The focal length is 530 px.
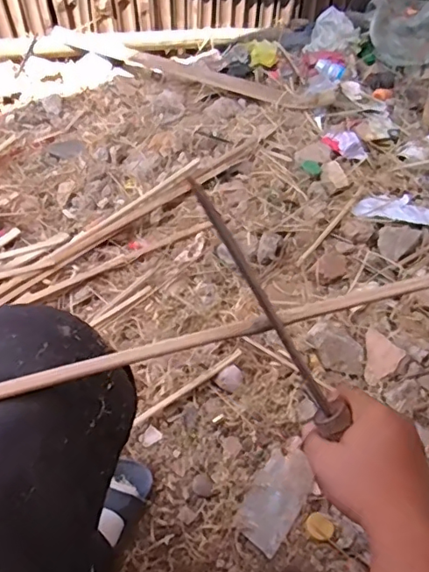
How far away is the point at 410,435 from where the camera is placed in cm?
39.8

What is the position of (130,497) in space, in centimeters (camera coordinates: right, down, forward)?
(-11.7, 29.7, 73.9)

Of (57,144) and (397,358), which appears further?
(57,144)

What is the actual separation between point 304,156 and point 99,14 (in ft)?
2.171

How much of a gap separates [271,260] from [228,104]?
514 millimetres

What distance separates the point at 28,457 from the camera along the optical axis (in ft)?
1.257

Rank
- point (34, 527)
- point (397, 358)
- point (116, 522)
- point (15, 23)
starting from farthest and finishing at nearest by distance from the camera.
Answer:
point (15, 23) → point (397, 358) → point (116, 522) → point (34, 527)

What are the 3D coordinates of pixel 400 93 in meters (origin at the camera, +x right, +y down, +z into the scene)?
(0.474, -0.490, 1.363)

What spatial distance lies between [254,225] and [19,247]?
467 millimetres

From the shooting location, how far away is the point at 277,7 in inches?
58.87

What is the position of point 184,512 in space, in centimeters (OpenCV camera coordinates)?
(-4.4, 33.0, 76.4)

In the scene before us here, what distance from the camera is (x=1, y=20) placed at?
4.364 feet

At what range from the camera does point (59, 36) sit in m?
1.364

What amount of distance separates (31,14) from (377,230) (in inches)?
39.08

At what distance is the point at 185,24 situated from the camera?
145.6cm

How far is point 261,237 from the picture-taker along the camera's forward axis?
1.046 meters

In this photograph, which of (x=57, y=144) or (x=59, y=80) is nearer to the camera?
(x=57, y=144)

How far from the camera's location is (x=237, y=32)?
4.857ft

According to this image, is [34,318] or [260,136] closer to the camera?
[34,318]

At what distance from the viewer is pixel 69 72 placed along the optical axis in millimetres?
1356

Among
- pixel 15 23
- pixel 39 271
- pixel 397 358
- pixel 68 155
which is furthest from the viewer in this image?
pixel 15 23

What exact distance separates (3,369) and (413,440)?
1.039ft

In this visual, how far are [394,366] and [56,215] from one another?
72.6 centimetres
